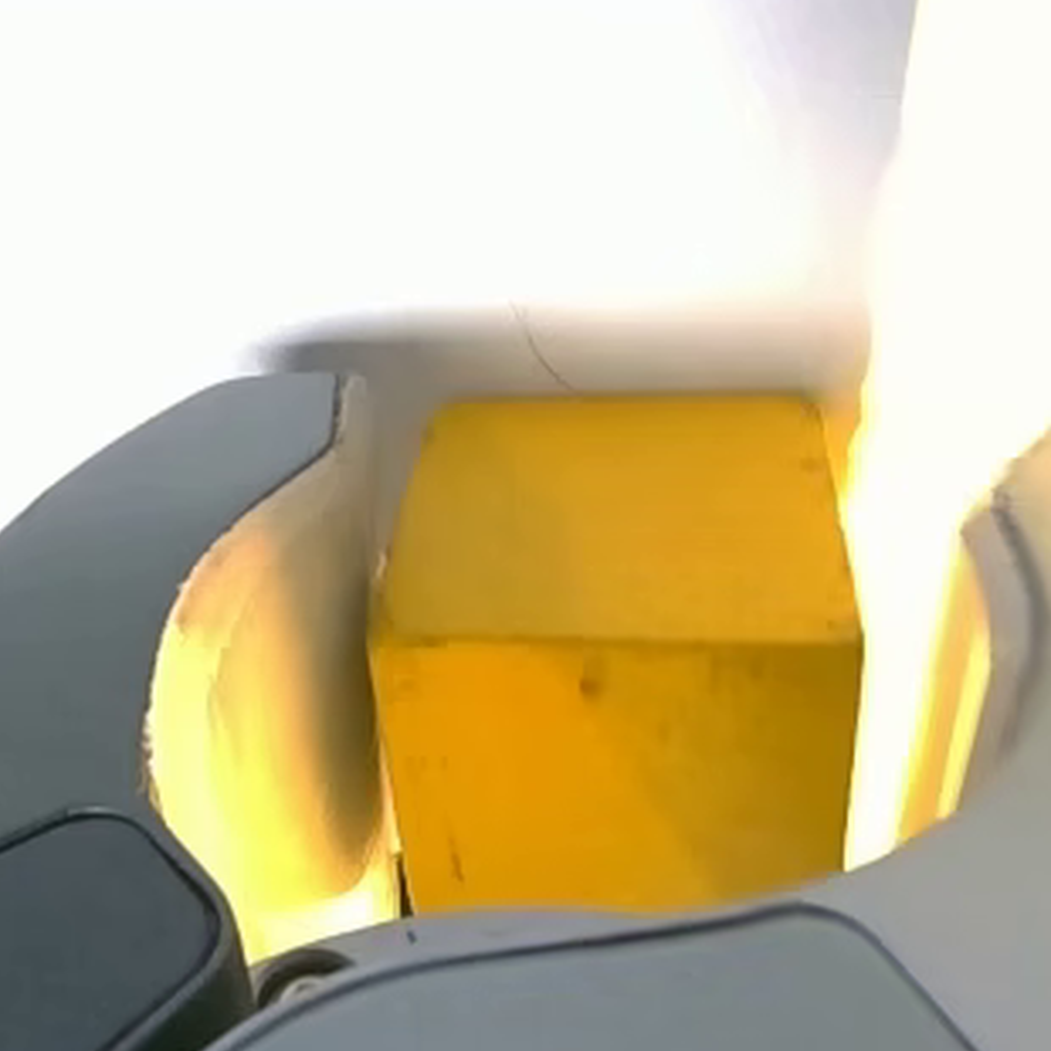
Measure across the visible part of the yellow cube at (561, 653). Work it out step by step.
Physical span ~ 3.9 cm
Edges: (371, 656), (859, 649)
Span in pixels = sqrt((859 - 371)**2 + (656 - 649)**2) = 488 px
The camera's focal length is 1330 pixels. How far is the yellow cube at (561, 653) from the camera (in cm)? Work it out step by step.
Distance = focal length * physical span / span in pixels = 1330 * 3.9 / 488 = 10.6 cm
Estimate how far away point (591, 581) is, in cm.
11.3
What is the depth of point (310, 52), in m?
0.125
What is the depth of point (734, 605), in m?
0.109
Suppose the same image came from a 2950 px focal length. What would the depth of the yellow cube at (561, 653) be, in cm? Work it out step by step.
Distance = focal length * physical span / span in pixels = 2950 * 3.9 / 488 = 23.6 cm
